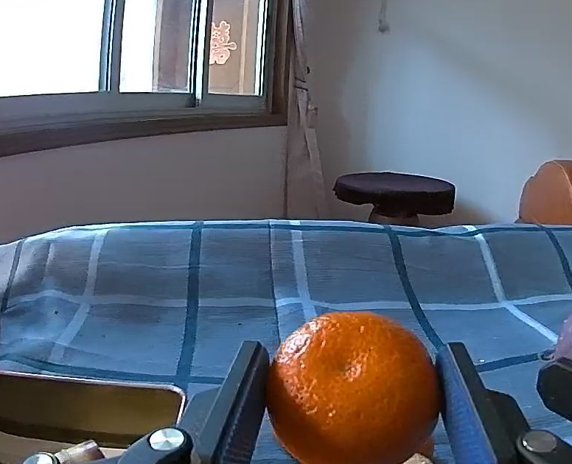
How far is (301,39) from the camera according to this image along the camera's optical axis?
2321 mm

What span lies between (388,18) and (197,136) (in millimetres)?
1405

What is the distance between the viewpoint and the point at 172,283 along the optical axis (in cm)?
41.1

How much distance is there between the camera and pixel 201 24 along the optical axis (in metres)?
1.778

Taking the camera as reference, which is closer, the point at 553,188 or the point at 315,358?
the point at 315,358

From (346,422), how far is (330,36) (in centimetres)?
277.6

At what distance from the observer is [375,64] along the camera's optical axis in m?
2.500

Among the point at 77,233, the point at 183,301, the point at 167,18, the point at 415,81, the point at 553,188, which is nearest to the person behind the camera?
the point at 183,301

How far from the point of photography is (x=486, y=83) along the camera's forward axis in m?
2.245

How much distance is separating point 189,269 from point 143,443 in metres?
0.352

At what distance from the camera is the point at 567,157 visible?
2.127m

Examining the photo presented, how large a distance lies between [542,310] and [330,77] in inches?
96.70

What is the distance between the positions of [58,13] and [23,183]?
1.786ft

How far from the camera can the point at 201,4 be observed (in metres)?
1.749

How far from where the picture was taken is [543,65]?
2.065 metres

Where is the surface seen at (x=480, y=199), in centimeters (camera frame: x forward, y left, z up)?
(241.1, -110.0, 19.0)

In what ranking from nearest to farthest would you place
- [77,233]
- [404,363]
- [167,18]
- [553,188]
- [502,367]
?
1. [404,363]
2. [502,367]
3. [77,233]
4. [553,188]
5. [167,18]

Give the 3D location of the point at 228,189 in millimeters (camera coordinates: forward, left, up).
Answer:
(2083, 269, 194)

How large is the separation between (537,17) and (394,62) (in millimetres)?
881

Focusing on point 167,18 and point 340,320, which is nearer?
point 340,320

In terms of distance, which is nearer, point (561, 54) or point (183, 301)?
point (183, 301)

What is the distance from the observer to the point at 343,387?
0.325ft

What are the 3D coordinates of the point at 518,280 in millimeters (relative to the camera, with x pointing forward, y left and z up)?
(439, -248, -53)
